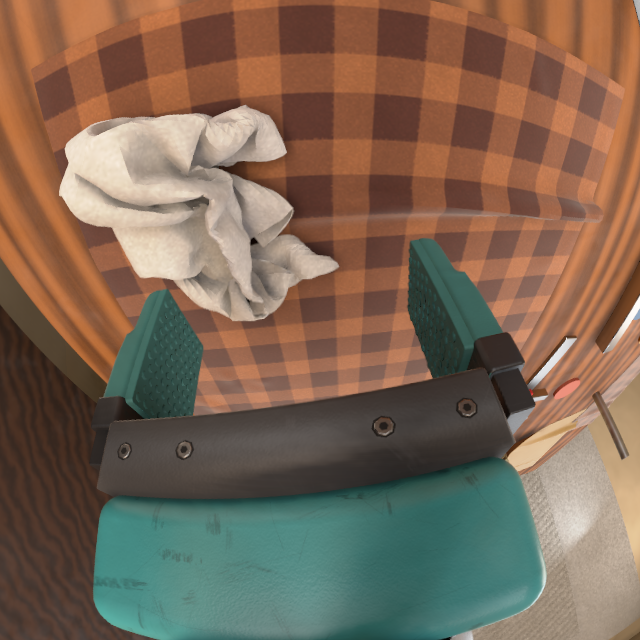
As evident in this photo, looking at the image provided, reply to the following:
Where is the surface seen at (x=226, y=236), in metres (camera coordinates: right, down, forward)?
(-0.046, -0.041, 0.151)

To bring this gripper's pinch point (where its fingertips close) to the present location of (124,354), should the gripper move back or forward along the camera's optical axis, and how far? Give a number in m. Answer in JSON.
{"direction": "back", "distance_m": 0.034}

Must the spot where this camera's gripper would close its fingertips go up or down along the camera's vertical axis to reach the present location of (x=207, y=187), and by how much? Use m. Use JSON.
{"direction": "up", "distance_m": 0.047}

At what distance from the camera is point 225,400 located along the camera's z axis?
13.56 inches

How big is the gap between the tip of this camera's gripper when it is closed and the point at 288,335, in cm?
14.7

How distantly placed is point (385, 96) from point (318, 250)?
0.109 m

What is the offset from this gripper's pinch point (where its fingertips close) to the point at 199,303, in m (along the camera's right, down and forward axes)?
(-0.064, -0.002, 0.063)

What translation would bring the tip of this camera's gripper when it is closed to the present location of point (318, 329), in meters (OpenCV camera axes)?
(0.010, 0.017, 0.143)

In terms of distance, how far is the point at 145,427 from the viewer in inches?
2.70

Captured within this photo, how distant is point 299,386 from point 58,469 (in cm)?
38.2

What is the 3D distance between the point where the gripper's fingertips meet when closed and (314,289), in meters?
0.112

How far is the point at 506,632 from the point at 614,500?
1.212 metres

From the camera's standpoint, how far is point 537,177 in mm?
180

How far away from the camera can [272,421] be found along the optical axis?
6.6cm

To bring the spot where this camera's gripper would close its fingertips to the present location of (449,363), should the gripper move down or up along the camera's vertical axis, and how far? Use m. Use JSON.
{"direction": "down", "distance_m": 0.022}

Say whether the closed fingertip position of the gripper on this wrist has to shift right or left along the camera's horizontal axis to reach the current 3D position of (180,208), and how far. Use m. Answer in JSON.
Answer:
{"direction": "left", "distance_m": 0.052}

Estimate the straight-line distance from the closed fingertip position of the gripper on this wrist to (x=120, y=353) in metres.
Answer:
0.070

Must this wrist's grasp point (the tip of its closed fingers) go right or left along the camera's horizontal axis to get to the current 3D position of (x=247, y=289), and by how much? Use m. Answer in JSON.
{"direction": "left", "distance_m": 0.030}

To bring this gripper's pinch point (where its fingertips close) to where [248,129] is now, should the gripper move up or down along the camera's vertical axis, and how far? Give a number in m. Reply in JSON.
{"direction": "up", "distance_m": 0.073}

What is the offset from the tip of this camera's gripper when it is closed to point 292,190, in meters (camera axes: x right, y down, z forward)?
(-0.006, -0.069, 0.052)
